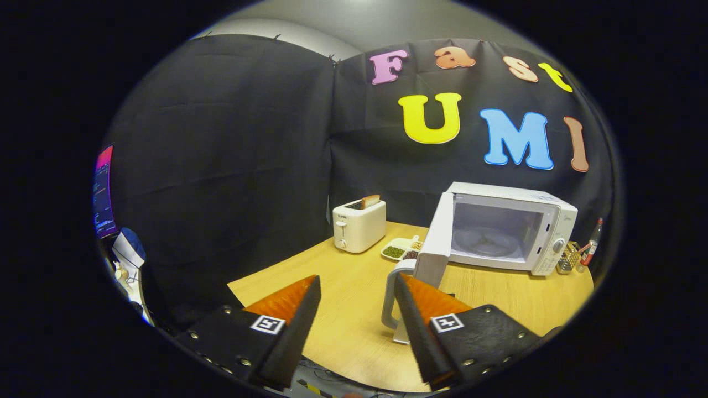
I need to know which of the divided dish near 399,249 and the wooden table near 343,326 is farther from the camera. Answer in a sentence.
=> That's the divided dish.
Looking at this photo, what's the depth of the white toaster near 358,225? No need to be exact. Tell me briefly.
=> Estimated at 549 millimetres.
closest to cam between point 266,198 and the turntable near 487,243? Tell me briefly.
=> The turntable near 487,243, I think.
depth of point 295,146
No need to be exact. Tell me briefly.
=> Maybe 819 millimetres.
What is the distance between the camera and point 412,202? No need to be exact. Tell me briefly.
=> Roughly 851 millimetres from the viewpoint.
